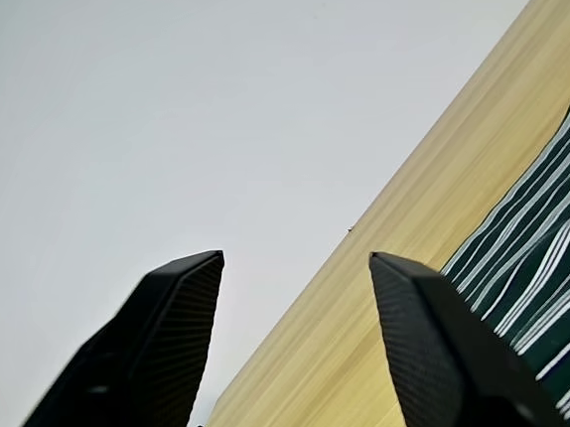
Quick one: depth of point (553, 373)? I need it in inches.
6.2 in
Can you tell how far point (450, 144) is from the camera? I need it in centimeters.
56.0 cm
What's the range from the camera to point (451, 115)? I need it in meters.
0.674 m
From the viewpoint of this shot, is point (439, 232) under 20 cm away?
No
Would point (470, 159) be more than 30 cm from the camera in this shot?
Yes
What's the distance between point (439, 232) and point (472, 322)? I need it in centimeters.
36.8 cm
